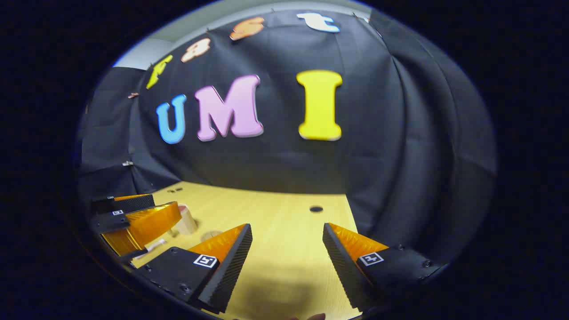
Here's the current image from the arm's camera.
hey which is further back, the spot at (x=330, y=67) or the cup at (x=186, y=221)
the spot at (x=330, y=67)
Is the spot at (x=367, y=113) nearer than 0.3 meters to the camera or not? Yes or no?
no
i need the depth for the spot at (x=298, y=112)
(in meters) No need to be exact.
0.52 meters
